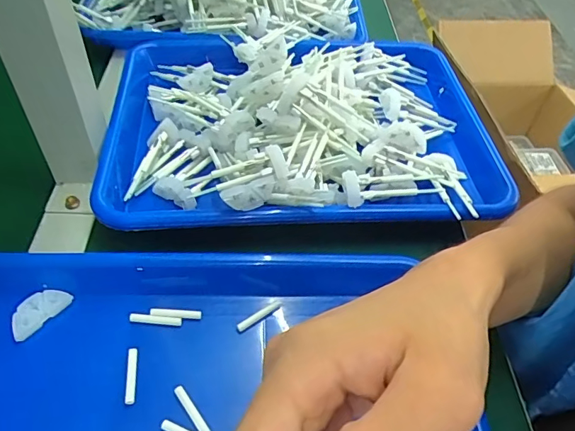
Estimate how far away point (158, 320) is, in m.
0.307
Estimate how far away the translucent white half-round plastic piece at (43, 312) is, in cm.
30.3
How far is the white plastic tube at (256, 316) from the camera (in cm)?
31.6
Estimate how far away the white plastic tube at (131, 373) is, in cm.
28.4
